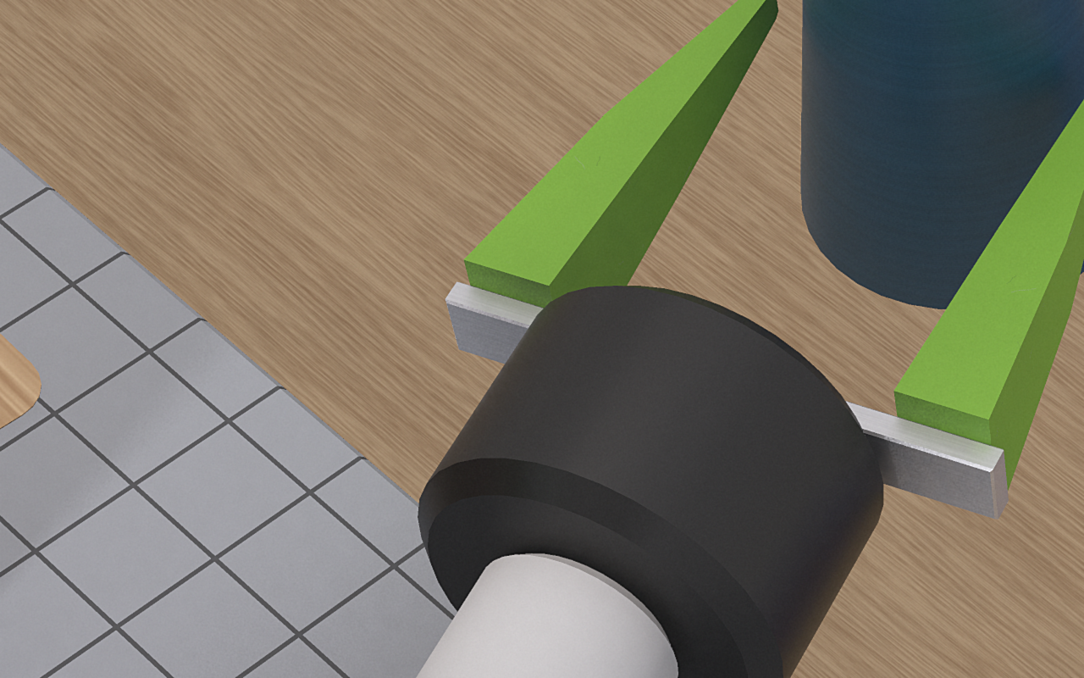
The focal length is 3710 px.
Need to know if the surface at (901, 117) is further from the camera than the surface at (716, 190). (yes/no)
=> No.
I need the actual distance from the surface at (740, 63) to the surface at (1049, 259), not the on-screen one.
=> Approximately 0.099 meters.
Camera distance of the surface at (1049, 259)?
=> Approximately 0.739 meters.
